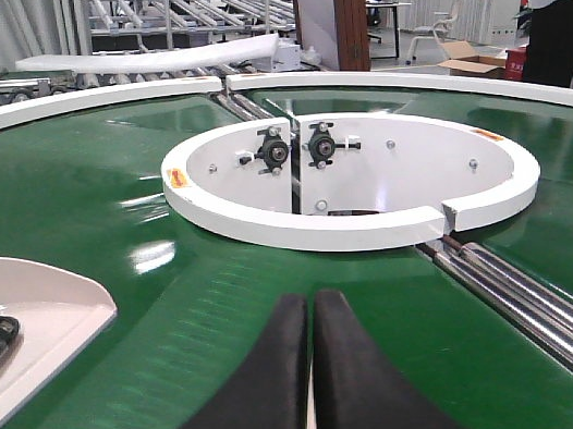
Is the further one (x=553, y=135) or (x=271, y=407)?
(x=553, y=135)

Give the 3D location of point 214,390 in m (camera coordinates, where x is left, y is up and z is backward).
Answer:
(0.063, -0.153, -0.478)

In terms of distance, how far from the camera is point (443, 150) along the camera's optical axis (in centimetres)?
109.4

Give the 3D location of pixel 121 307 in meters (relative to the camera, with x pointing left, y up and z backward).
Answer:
(0.177, -0.100, -0.593)

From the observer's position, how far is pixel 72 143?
1.126m

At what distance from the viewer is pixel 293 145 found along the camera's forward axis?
3.771 ft

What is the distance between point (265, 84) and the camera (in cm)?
161.2

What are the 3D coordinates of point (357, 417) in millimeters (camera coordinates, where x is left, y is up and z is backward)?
(-11, -32, -87)

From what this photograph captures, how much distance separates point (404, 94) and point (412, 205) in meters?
0.519

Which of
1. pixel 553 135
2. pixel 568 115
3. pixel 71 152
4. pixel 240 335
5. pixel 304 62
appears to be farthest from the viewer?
pixel 304 62

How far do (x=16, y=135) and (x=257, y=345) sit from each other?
123.8cm

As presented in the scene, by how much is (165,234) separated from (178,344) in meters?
0.237

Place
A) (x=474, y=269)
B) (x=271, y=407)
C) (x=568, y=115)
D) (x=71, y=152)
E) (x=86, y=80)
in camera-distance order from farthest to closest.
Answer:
(x=86, y=80) > (x=568, y=115) > (x=71, y=152) > (x=474, y=269) > (x=271, y=407)

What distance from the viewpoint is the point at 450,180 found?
3.567 feet

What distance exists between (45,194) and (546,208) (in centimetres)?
78.5

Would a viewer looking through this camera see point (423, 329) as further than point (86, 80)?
No

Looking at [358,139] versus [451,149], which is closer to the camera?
[451,149]

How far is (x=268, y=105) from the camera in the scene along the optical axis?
4.774ft

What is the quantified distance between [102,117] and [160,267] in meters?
0.779

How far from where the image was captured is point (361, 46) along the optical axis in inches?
79.85

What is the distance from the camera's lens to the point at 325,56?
216.9 centimetres

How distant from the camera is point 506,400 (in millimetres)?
457

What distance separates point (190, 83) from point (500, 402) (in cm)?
127.9
